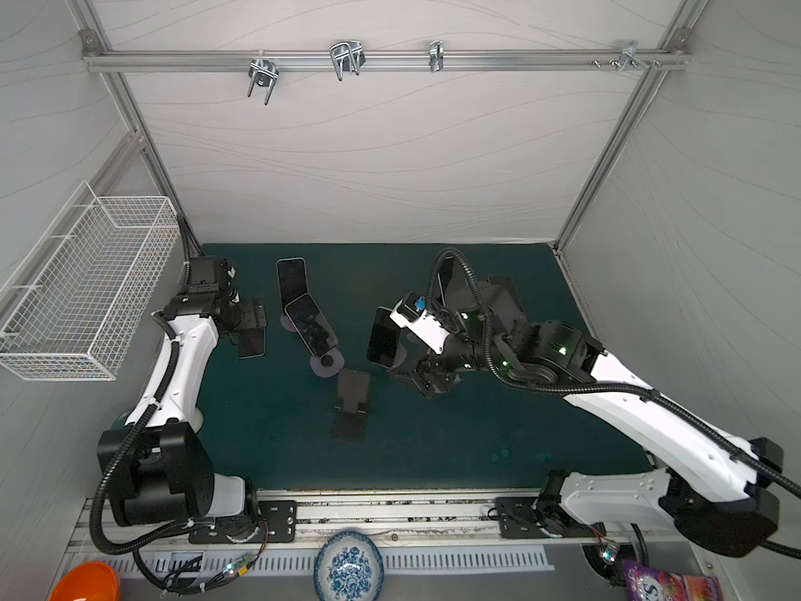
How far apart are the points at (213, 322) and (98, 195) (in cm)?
43.8
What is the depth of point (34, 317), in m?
0.62
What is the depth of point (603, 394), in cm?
42.8
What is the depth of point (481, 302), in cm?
47.7
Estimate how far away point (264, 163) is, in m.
1.05
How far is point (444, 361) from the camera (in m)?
0.57
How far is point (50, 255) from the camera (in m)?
0.67
